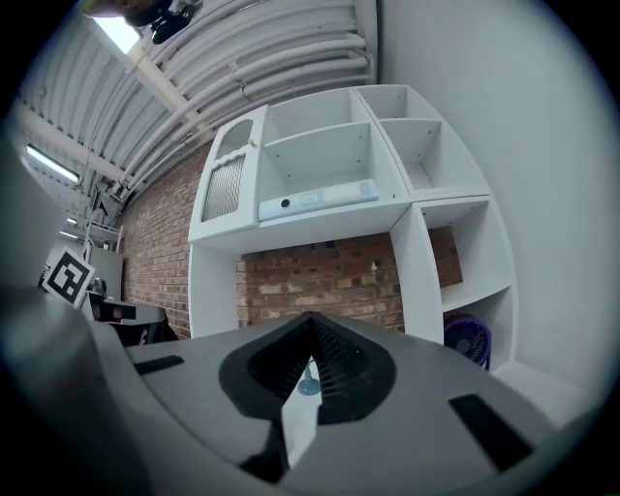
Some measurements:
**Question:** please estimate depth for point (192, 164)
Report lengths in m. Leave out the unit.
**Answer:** 1.210

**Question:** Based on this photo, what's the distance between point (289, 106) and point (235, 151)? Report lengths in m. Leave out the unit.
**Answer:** 0.364

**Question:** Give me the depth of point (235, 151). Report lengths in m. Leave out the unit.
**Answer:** 0.500

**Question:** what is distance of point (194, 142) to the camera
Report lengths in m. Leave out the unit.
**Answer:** 1.214

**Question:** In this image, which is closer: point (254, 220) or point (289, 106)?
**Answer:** point (254, 220)

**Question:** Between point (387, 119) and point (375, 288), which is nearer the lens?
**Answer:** point (387, 119)

